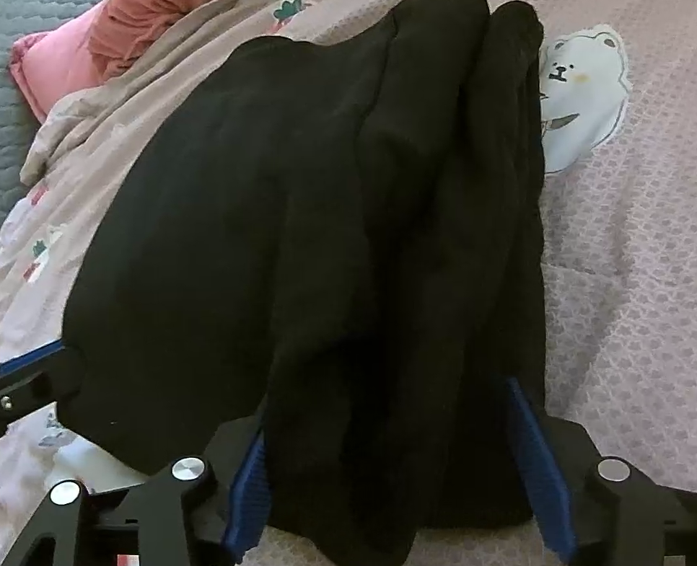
whether the spot at pixel (377, 527) is farther from the viewer than the spot at pixel (400, 11)

No.

Distance of the spot at pixel (101, 402) from the lens? In inches, please.

About 6 in.

Estimate how far from the lens the spot at pixel (196, 496) is. In inches, please.

About 3 in.

Say whether the spot at pixel (580, 198) sits closer to the lens than the spot at pixel (653, 231) does.

No.

Is the camera more than 3 in away from the spot at pixel (678, 206)?

Yes.

Let me check the distance from the spot at pixel (377, 527) to the spot at pixel (580, 198). In inches, please.

About 5 in.

